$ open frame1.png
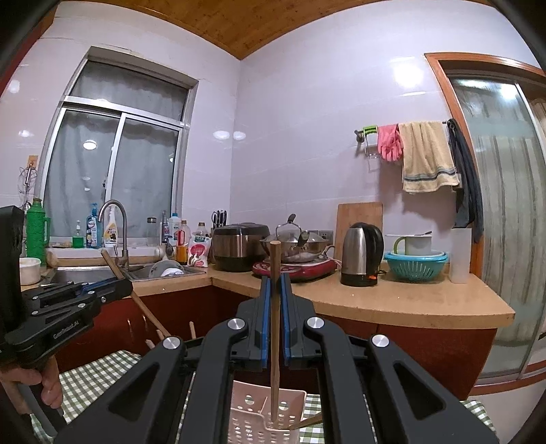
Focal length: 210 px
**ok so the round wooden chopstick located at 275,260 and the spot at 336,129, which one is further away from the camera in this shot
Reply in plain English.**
My answer is the spot at 336,129.

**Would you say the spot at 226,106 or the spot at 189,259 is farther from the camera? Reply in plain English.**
It's the spot at 226,106.

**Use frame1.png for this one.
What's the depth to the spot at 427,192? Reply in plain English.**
I'd say 77cm.

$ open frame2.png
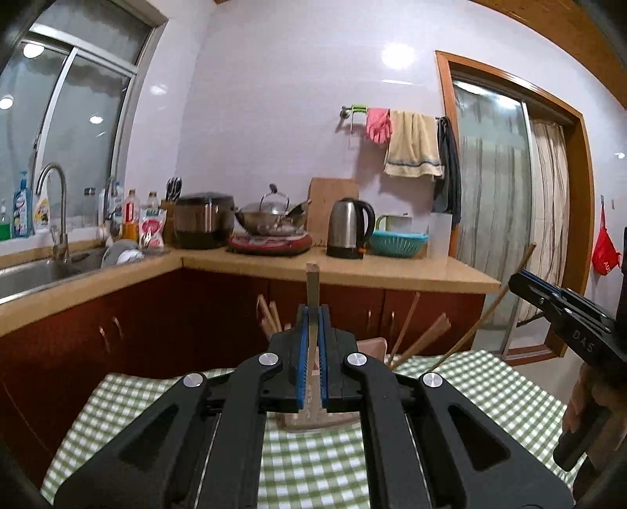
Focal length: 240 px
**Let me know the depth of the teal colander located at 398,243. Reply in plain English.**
Depth: 96cm.

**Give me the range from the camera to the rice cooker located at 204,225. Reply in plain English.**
Around 92cm.

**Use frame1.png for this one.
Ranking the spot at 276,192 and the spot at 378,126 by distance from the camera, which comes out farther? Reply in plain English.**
The spot at 276,192, it's more distant.

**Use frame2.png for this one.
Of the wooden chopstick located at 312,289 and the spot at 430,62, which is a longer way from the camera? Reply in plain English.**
The spot at 430,62, I'd say.

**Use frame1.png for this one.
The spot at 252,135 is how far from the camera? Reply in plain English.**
Estimated at 159cm.

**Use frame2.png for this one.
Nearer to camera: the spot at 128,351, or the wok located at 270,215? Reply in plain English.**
the spot at 128,351

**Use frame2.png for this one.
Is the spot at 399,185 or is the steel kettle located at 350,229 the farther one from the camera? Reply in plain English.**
The spot at 399,185 is the farther one.

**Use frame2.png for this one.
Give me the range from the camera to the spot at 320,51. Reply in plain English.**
Around 112cm.

